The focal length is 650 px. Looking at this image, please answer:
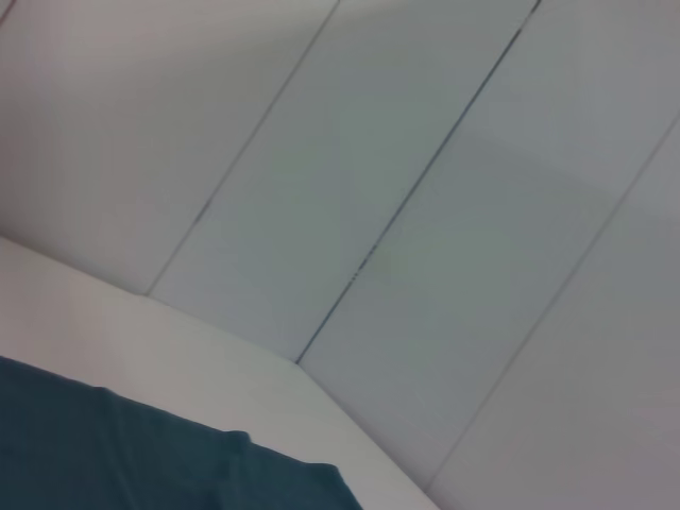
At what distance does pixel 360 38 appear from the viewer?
1.105 m

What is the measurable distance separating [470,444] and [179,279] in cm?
55.2

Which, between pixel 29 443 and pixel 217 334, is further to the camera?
pixel 217 334

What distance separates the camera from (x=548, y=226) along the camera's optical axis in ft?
3.615

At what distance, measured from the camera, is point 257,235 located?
1.151m

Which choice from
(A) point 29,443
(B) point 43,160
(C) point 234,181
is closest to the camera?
(A) point 29,443

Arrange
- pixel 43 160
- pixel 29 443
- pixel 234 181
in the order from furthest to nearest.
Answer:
pixel 234 181 → pixel 43 160 → pixel 29 443

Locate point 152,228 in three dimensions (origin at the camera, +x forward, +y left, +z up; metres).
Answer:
(1.039, 0.289, 0.049)

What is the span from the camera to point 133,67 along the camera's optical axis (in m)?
0.930

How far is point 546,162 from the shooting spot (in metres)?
1.145

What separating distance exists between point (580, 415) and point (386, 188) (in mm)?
543

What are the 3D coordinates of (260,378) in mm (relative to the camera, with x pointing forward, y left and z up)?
(1051, 117, -194)

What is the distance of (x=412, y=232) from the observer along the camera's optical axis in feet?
4.151

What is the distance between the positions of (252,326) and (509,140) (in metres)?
0.591

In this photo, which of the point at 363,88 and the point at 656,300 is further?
the point at 363,88

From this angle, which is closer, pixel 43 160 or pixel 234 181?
pixel 43 160

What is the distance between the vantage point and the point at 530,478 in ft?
3.196

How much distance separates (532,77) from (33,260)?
0.910 m

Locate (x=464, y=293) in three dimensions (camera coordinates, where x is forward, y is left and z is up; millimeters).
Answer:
(1152, -234, -61)

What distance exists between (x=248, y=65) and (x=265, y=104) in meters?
0.069

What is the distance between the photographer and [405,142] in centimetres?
124.1

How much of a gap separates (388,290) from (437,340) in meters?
0.151

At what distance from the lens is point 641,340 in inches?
37.46
